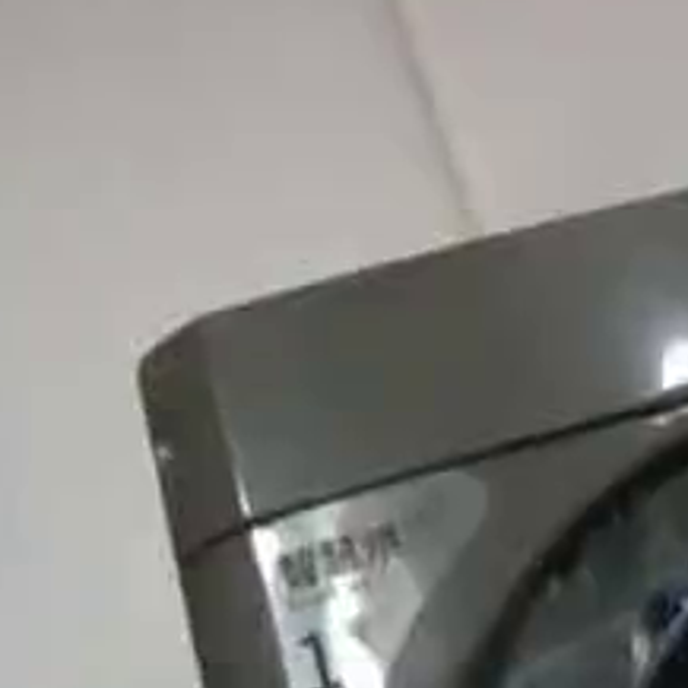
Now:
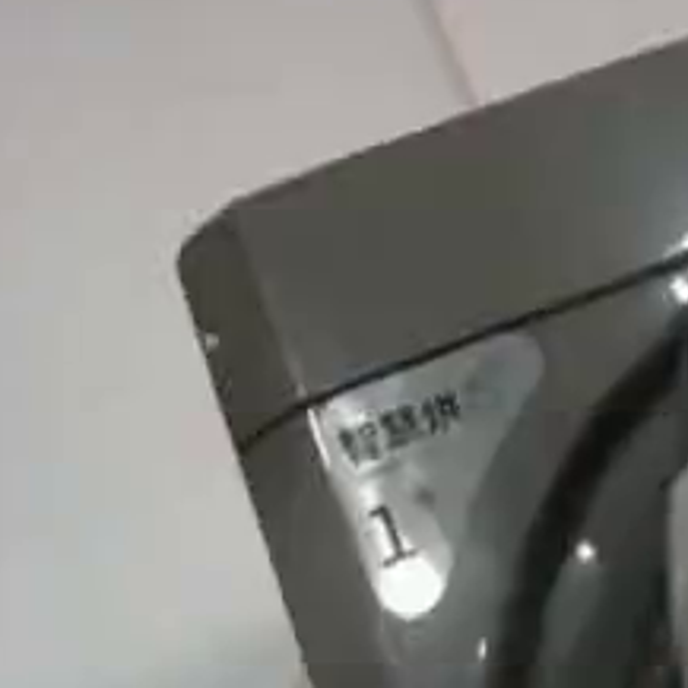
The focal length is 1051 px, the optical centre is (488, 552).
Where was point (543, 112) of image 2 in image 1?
[511, 254]
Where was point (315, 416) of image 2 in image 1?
[258, 537]
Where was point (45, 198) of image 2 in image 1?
[39, 265]
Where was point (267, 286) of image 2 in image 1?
[224, 404]
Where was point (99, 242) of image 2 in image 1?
[88, 313]
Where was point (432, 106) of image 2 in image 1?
[429, 221]
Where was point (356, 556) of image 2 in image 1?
[284, 682]
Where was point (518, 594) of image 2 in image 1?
out of view
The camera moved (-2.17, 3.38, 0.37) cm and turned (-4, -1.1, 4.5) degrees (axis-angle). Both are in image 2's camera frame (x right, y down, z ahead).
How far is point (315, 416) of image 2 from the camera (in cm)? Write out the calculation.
Match in image 1: (258, 537)
Lens distortion: small
Without the rotation = (258, 537) rotated by (4, 1.1, -4.5) degrees = (275, 481)
Disparity in y = 481 - 416 = 65 px
Pixels from centre = 481 - 552 = -71 px
Depth = (focal length * move down - pixels from centre * move ahead) / disparity = (1051 * 3.38 - (-71) * 0.37) / 65 = (3552.38 - (-26.27)) / 65 = 3578.65 / 65 = 55.1 cm
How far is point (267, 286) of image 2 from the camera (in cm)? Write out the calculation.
Match in image 1: (224, 404)
Lens distortion: small
Without the rotation = (224, 404) rotated by (4, 1.1, -4.5) degrees = (229, 350)
Disparity in y = 350 - 286 = 64 px
Pixels from centre = 350 - 552 = -202 px
Depth = (focal length * move down - pixels from centre * move ahead) / disparity = (1051 * 3.38 - (-202) * 0.37) / 64 = (3552.38 - (-74.74)) / 64 = 3627.12 / 64 = 56.7 cm
